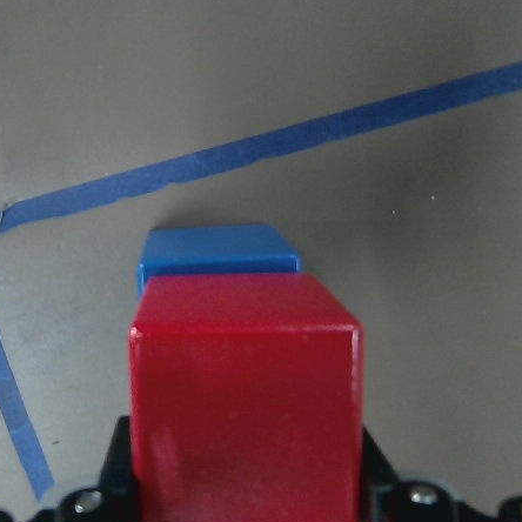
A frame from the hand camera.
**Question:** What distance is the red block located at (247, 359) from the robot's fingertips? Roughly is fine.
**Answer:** 6 centimeters.

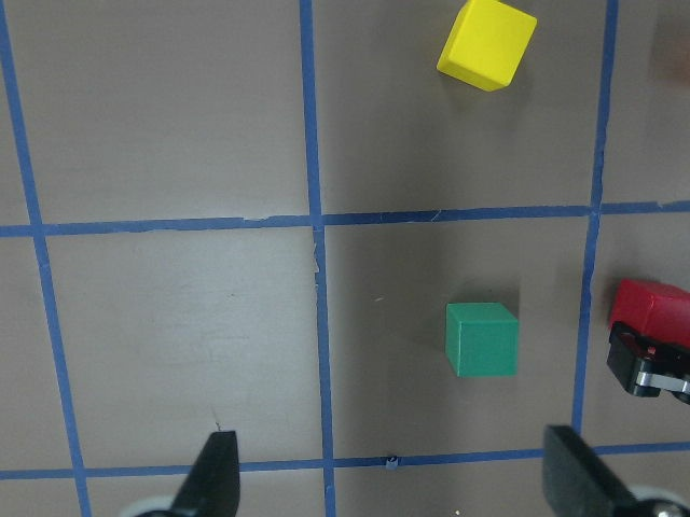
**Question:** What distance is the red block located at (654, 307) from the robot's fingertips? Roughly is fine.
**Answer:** 33 centimeters.

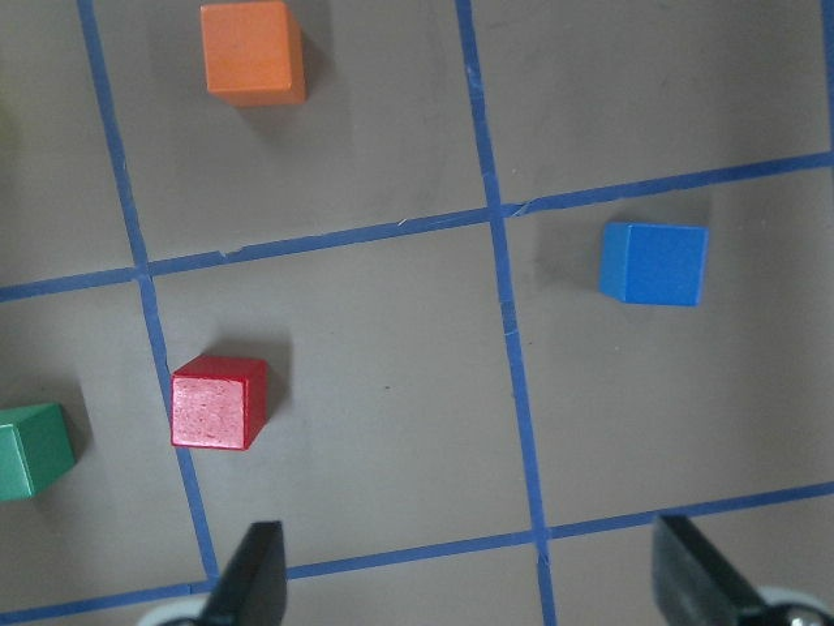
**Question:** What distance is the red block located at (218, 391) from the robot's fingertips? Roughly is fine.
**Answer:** 26 centimeters.

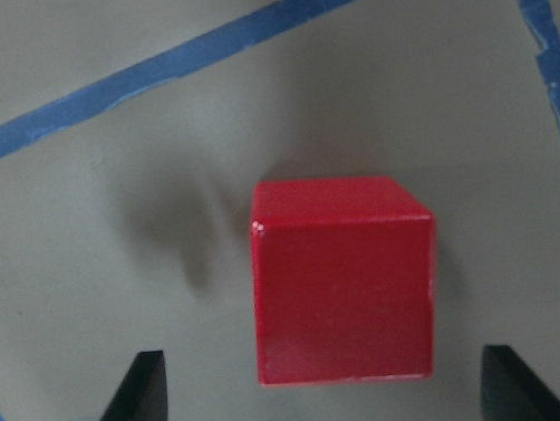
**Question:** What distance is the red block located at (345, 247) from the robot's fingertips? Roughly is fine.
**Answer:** 5 centimeters.

